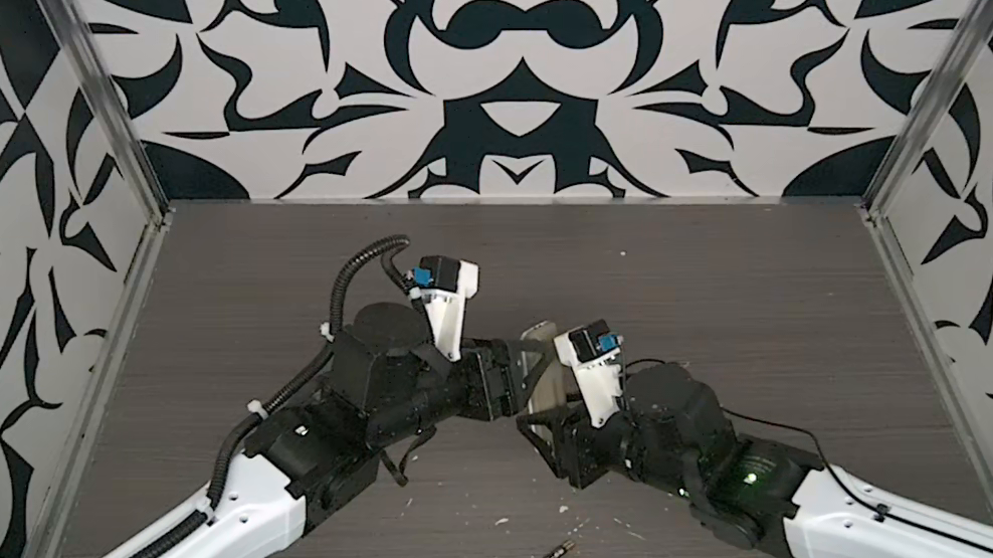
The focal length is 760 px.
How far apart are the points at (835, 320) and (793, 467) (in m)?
0.608
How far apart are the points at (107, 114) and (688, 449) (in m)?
0.935
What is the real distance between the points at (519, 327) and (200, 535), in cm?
36.2
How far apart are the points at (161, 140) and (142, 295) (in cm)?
23.9
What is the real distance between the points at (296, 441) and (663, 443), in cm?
29.0
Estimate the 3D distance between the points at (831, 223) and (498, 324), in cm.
71.9
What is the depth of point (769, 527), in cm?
57.1
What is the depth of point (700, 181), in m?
1.244
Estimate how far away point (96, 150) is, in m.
1.109
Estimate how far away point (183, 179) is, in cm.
123.4
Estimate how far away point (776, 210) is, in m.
1.245
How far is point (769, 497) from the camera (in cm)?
57.4
